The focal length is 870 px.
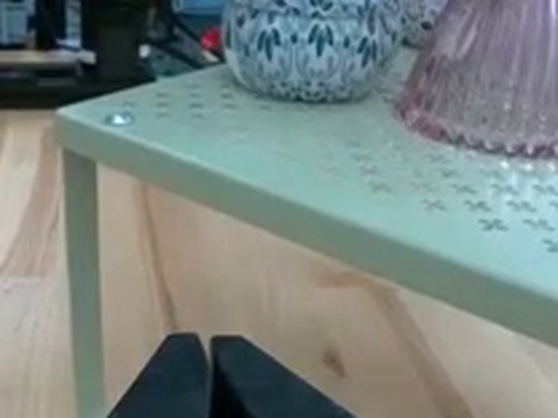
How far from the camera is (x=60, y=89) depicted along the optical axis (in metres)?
0.694

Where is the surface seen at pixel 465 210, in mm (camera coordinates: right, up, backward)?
(46, -1, -233)

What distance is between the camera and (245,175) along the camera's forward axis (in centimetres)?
24.3

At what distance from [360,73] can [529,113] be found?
6.1 centimetres

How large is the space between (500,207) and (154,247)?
0.287 m

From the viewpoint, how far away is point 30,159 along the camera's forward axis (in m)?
0.597

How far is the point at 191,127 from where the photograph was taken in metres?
0.278

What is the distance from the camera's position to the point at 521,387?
40.1 centimetres

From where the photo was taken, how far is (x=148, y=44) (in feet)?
2.374

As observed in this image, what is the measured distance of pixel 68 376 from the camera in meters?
0.377

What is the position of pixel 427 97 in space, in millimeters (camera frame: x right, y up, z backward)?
(44, 34, -283)

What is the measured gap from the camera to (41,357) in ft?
1.271

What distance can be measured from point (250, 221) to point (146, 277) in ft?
0.765

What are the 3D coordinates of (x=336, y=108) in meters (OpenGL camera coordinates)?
(0.018, 0.034, -0.305)

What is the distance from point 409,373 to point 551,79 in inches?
6.98

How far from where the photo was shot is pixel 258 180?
0.240 metres
